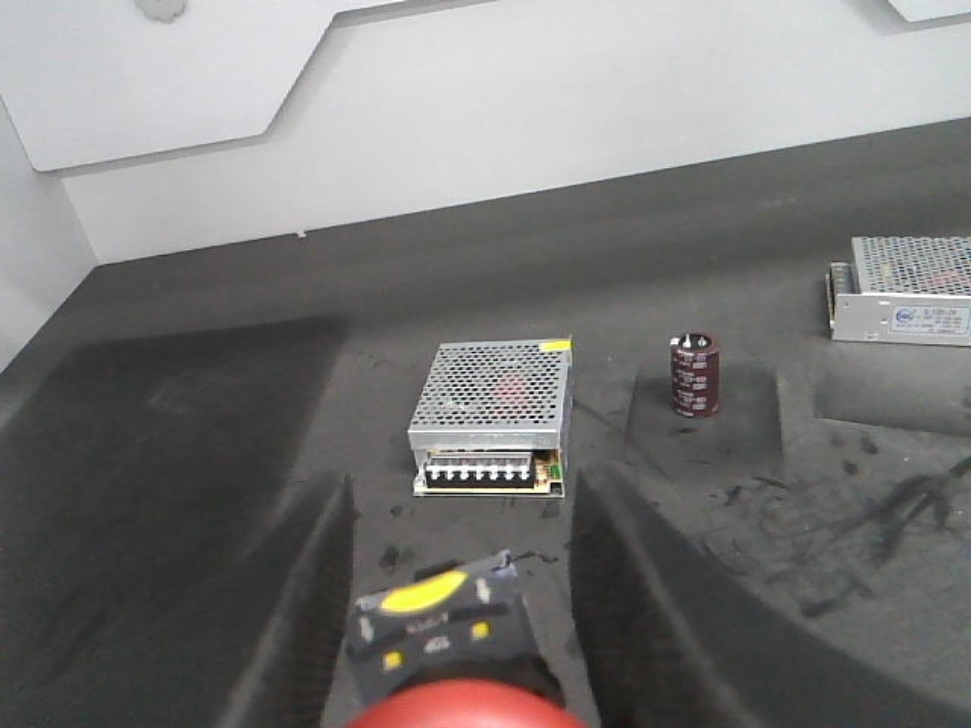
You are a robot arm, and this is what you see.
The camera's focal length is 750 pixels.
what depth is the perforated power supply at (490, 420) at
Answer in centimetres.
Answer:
The camera is 46.9 cm from the perforated power supply at (490, 420).
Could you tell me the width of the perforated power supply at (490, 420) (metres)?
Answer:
Looks like 0.099 m.
